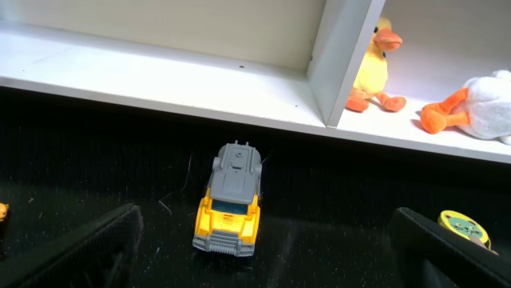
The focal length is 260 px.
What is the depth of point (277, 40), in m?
0.432
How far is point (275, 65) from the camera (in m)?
0.456
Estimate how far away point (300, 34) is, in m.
0.426
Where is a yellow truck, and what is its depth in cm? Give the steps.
Pixel: (229, 210)
Opposite edges: (222, 252), (239, 145)
Span in pixels = sqrt((239 - 222)**2 + (252 - 145)**2) = 108 px
Physical span ~ 10.7 cm
Distance = focal length * physical span / span in pixels = 260 * 10.7 / 108 = 25.8 cm
